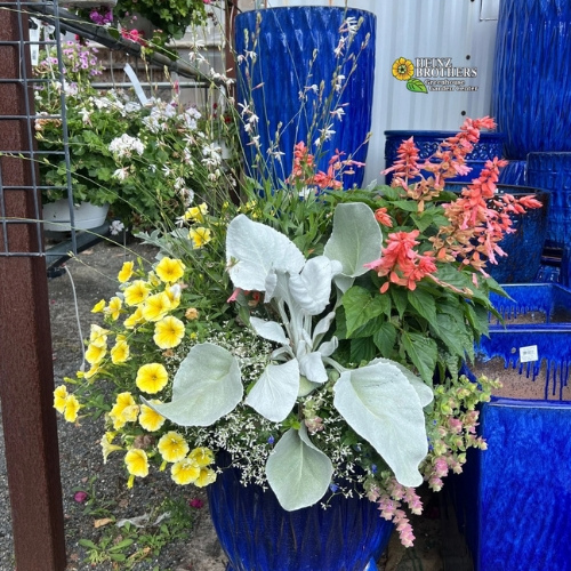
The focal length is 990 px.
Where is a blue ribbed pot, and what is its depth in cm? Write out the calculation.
Position in the image: (295, 77)
Opposite edges: (299, 8), (322, 170)
Size in pixels = sqrt((322 - 299)**2 + (170 - 8)**2) = 164 px
Real size ~ 59.6 cm
Distance = focal length * real size / size in pixels = 990 * 59.6 / 164 = 359.8 cm
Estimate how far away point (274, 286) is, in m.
2.370
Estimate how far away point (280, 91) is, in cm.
364.7
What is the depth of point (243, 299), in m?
2.495
